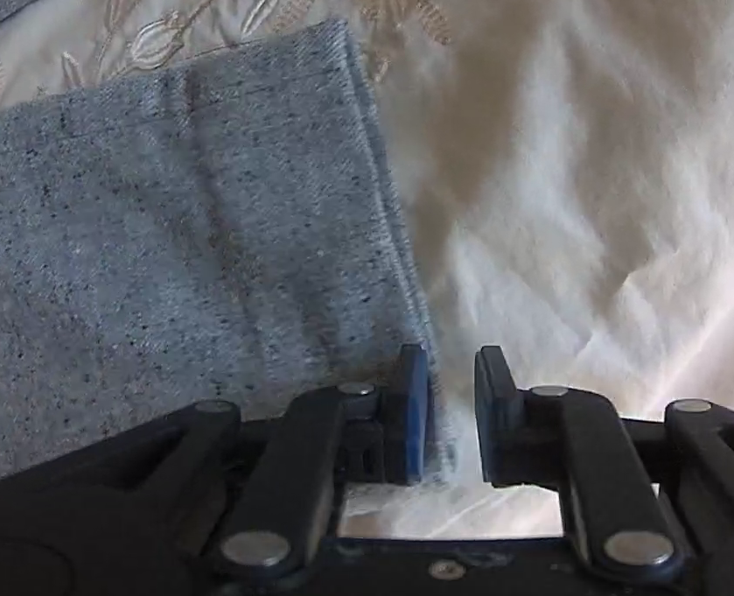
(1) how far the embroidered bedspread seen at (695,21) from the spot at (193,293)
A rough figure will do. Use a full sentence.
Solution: The spot at (193,293) lies at a distance from the embroidered bedspread seen at (695,21) of about 13 centimetres.
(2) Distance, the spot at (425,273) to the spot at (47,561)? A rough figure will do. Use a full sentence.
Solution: From the spot at (425,273) to the spot at (47,561) it is 11 centimetres.
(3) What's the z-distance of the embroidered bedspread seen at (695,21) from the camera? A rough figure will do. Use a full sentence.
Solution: Judging by eye, the embroidered bedspread seen at (695,21) is 13 centimetres from the camera.
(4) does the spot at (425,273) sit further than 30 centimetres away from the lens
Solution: No.
